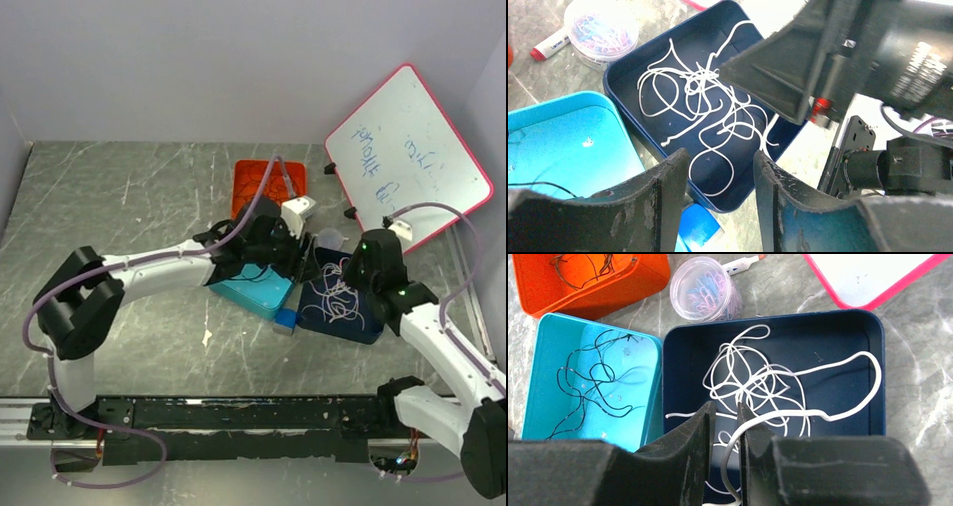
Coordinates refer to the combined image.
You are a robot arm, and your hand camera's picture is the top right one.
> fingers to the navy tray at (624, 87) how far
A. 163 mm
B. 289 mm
A.
